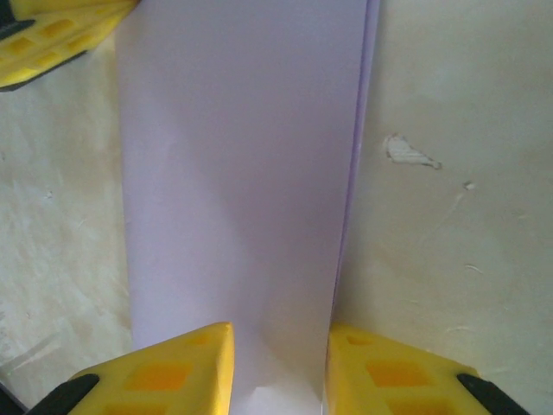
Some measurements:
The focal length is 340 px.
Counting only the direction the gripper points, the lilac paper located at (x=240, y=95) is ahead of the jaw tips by 33 mm.
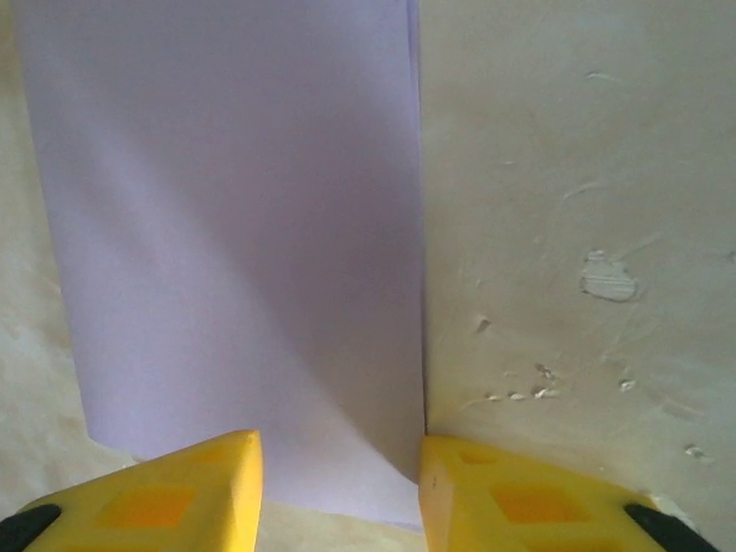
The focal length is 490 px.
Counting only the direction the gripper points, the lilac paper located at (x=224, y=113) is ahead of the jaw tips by 29 mm.
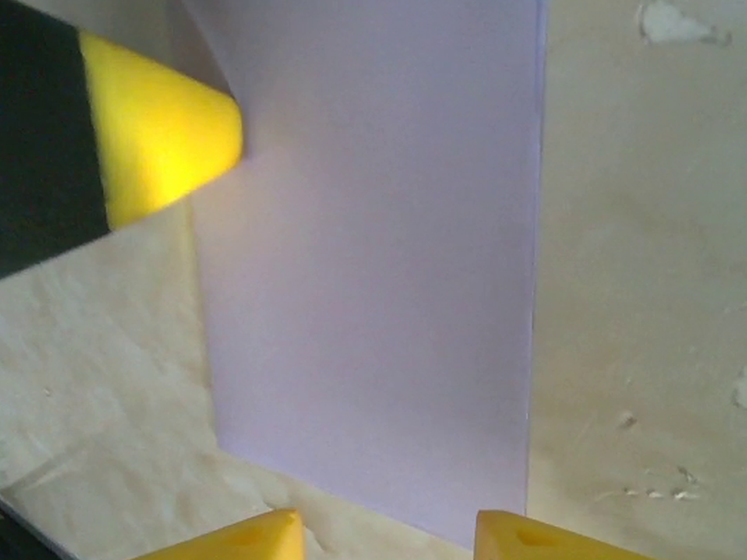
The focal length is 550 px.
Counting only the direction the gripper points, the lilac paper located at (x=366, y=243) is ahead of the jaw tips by 45 mm.
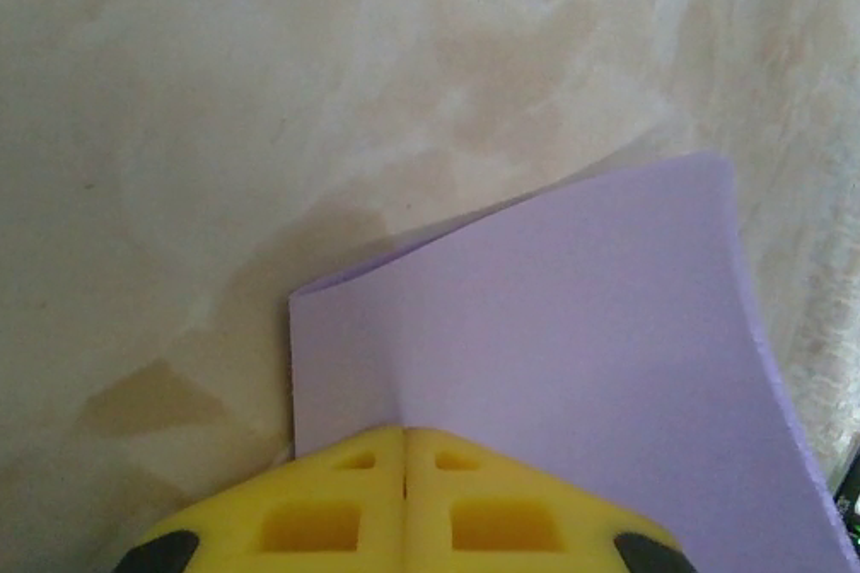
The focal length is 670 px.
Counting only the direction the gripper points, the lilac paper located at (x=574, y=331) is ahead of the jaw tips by 24 mm.
